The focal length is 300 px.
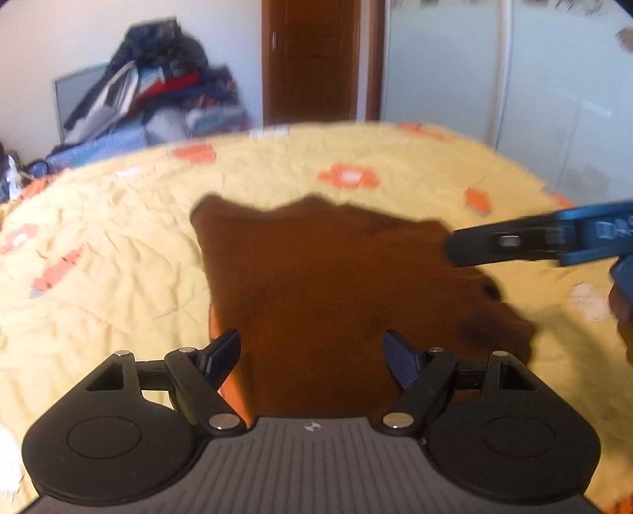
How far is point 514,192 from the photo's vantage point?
0.433 meters

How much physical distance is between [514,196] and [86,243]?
2.147 ft

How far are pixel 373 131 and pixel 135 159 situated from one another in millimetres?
562

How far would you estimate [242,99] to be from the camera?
6.870 feet

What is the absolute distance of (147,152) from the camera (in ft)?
1.903

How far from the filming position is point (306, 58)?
2059 mm

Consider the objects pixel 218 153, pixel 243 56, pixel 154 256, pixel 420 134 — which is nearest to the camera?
pixel 154 256

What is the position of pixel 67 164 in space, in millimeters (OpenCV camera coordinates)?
(-786, -319, 662)

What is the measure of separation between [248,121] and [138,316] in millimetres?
2235

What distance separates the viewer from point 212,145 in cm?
58.4

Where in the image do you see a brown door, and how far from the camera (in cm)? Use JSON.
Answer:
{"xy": [313, 59], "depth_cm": 209.4}

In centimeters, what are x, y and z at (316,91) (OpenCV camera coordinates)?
(3.4, -151.5, 227.8)

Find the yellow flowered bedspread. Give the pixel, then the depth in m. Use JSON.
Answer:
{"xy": [119, 257], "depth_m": 0.275}

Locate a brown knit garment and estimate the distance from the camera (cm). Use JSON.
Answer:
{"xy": [336, 285], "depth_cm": 20.2}

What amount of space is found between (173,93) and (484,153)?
5.864 ft

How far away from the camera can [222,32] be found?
5.497 feet

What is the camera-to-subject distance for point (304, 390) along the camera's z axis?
0.457ft

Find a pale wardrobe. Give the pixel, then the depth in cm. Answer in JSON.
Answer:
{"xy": [495, 79], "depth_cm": 73.4}

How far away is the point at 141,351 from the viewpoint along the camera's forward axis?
0.190 m

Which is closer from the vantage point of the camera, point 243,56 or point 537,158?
point 537,158

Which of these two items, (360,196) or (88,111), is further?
(88,111)
